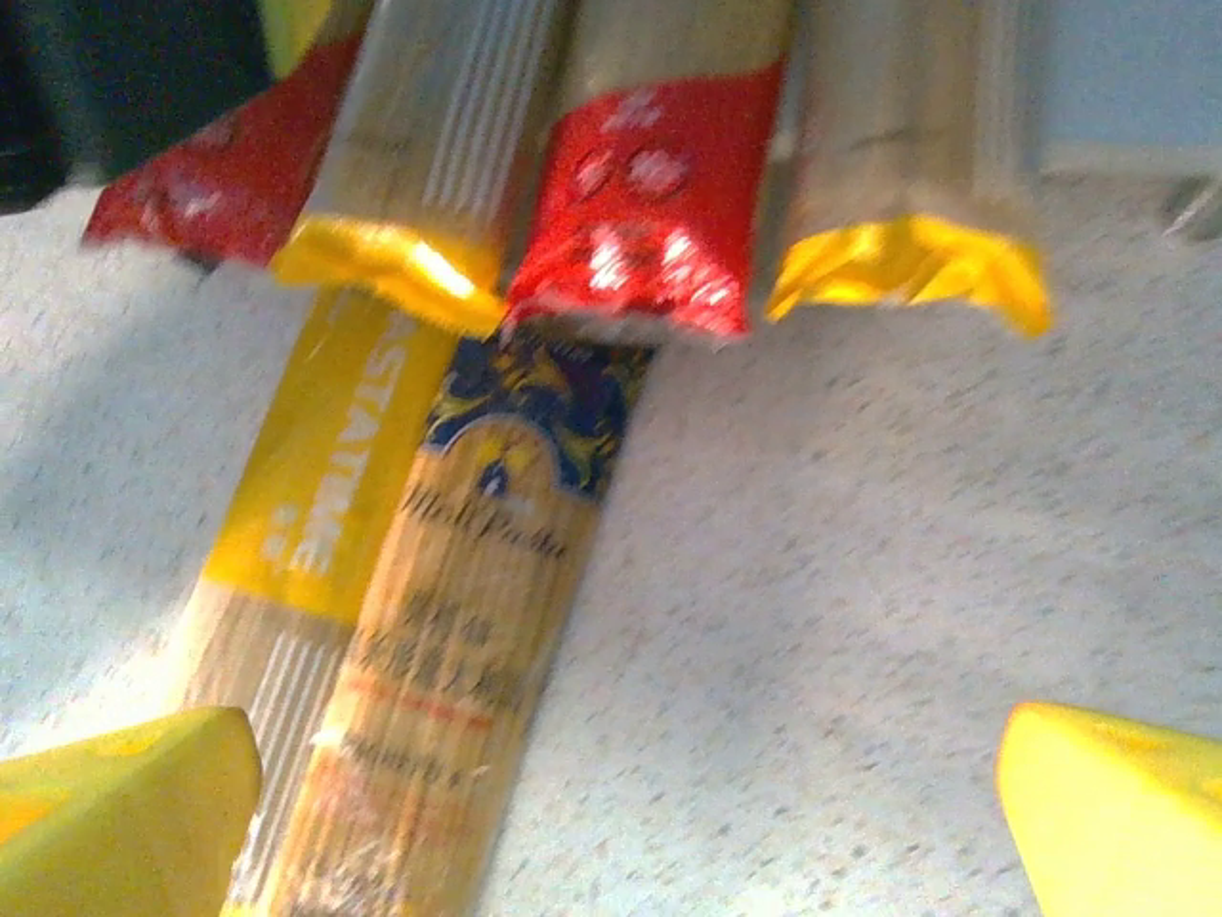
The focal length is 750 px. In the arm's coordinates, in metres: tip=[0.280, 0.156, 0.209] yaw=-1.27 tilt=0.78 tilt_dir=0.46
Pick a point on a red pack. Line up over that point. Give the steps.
Red pack: pixel (655, 167)
Going straight down, the gripper lands at: (710, 717)
Error right in the picture ~ -0.003 m
Error up in the picture ~ 0.162 m
Picture right, in the arm's axes = (cos(yaw), sin(yaw)) = (cos(-1.27), sin(-1.27)) = (0.296, -0.955)
Picture up, in the arm's axes = (-sin(yaw), cos(yaw)) = (0.955, 0.296)
Move = error right * picture right + error up * picture up = -0.003 * (0.296, -0.955) + 0.162 * (0.955, 0.296) = (0.154, 0.051) m
Goal = tip + move = (0.280, 0.156) + (0.154, 0.051) = (0.434, 0.207) m
Distance to move = sqrt(0.154**2 + 0.051**2) = 0.162 m
Lined up already (within 0.02 m)? 0.162 >= 0.02, so no
